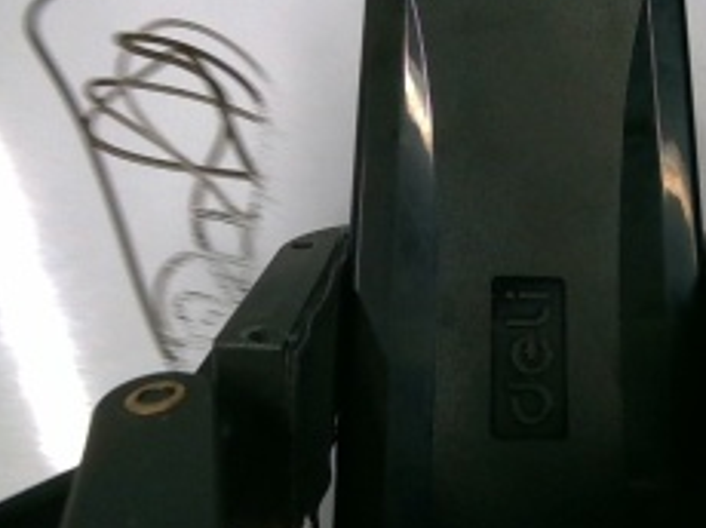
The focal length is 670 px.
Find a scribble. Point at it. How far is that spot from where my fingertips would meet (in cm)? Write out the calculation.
Where the fingertips would meet: pixel (499, 265), depth: about 11.2 cm
Scribble: pixel (182, 66), depth: about 12.4 cm
Ahead = object depth - fingertip depth = 12.4 - 11.2 = 1.2 cm
Right of the fingertips: about -5.8 cm
Down from the fingertips: about -3.7 cm
Straight-line distance = sqrt(ahead^2 + right^2 + down^2) = sqrt(1.2^2 + (-5.8)^2 + (-3.7)^2) = 7.0 cm
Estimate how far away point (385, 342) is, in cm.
7.9
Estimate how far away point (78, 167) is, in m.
0.118
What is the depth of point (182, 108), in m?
0.122
